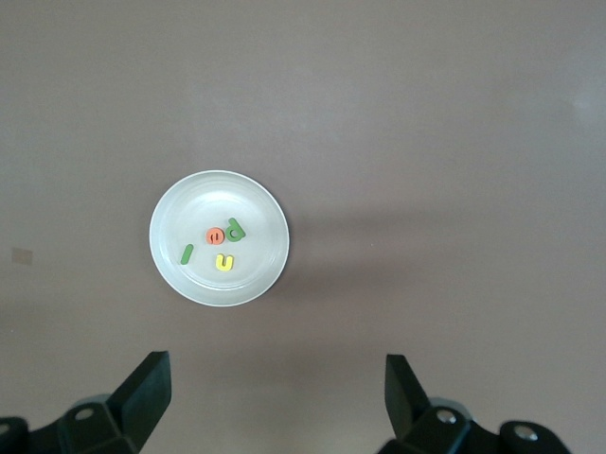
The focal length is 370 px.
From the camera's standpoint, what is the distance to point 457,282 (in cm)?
55.4

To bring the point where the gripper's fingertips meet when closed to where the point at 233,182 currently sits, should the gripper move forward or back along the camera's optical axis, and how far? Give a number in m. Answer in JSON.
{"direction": "forward", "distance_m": 0.356}

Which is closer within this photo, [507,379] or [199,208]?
[199,208]

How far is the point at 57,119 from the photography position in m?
0.512

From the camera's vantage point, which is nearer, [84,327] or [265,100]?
[265,100]

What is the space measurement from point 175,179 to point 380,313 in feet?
1.197

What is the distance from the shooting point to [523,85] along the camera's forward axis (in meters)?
0.505

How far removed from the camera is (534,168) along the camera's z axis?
0.525m

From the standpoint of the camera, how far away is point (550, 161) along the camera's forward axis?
20.60 inches

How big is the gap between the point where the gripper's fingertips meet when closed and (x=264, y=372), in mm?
452

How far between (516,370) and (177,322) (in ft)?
1.773

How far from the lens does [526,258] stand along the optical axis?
0.548 m

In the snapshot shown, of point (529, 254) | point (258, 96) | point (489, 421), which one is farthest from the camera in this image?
point (489, 421)

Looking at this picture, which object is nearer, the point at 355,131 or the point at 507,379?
the point at 355,131

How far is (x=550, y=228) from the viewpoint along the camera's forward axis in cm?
54.0

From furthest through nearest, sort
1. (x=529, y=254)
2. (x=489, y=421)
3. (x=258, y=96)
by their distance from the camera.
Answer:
(x=489, y=421), (x=529, y=254), (x=258, y=96)

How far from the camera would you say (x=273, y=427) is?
1.957 feet

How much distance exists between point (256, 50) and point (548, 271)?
53.7cm

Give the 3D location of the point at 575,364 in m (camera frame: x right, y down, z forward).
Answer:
(0.428, 0.216, 0.576)

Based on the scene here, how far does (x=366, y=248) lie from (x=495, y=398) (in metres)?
0.330

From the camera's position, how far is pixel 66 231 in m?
0.541

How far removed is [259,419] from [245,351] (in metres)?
0.122

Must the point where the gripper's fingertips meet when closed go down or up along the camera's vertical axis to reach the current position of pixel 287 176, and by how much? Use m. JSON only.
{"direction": "up", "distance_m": 0.135}

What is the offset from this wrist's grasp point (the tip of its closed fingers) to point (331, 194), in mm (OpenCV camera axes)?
(49, -109, 367)

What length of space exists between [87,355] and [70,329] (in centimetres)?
4.9

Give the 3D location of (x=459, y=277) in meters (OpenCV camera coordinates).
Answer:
(0.234, 0.074, 0.553)

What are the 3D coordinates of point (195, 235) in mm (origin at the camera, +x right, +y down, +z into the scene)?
(-161, 10, 538)
